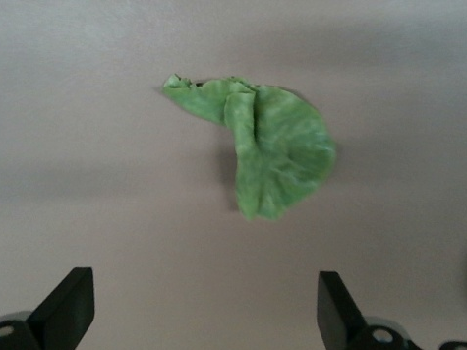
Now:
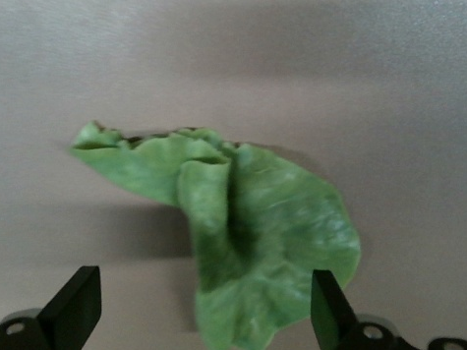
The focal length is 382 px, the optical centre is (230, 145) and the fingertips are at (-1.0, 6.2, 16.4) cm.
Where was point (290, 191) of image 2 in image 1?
[290, 111]
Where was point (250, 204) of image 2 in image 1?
[267, 119]
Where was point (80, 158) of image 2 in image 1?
[166, 95]
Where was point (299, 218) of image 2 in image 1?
[296, 131]
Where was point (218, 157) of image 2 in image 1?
[248, 91]
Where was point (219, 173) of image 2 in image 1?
[249, 98]
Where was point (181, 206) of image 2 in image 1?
[226, 124]
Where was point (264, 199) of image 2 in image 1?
[275, 115]
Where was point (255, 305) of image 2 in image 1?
[270, 188]
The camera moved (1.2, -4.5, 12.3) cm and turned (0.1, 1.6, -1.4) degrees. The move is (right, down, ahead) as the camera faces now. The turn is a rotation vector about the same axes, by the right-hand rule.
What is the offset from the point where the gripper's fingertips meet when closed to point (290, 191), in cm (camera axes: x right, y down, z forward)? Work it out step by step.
Same point in image 1: (290, 111)
Lens distortion: small
With the camera's turn undone = (290, 111) rotated by (-0.1, -1.6, 1.4) degrees = (280, 113)
Disparity in y = 113 - 191 = -78 px
Pixels from centre = 113 - 145 = -32 px
Depth = (focal length * move down - pixels from centre * move ahead) / disparity = (382 * (-4.5) - (-32) * 12.3) / (-78) = (-1719 - (-393.6)) / (-78) = -1325.4 / (-78) = 17.0 cm
Right of the camera = (x - centre x) * depth / focal length = (290 - 230) * 17.0 / 382 = 2.7 cm
Down from the camera = (y - centre y) * depth / focal length = (191 - 145) * 17.0 / 382 = 2.0 cm
From the fingertips = (right, down, depth) - fingertips = (2.7, 2.0, 17.0) - (-1.0, 6.2, 16.4) = (3.7, -4.2, 0.6) cm
Between the fingers? no
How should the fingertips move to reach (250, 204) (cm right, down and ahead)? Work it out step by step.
Same point in image 1: (267, 119)
Lens distortion: small
With the camera's turn undone = (267, 119) rotated by (-0.1, -1.6, 1.4) degrees = (257, 121)
Disparity in y = 121 - 204 = -83 px
Pixels from centre = 121 - 145 = -24 px
Depth = (focal length * move down - pixels from centre * move ahead) / disparity = (382 * (-4.5) - (-24) * 12.3) / (-83) = (-1719 - (-295.2)) / (-83) = -1423.8 / (-83) = 17.2 cm
Right of the camera = (x - centre x) * depth / focal length = (250 - 230) * 17.2 / 382 = 0.9 cm
Down from the camera = (y - centre y) * depth / focal length = (204 - 145) * 17.2 / 382 = 2.7 cm
From the fingertips = (right, down, depth) - fingertips = (0.9, 2.7, 17.2) - (-1.0, 6.2, 16.4) = (1.9, -3.5, 0.8) cm
Between the fingers? no
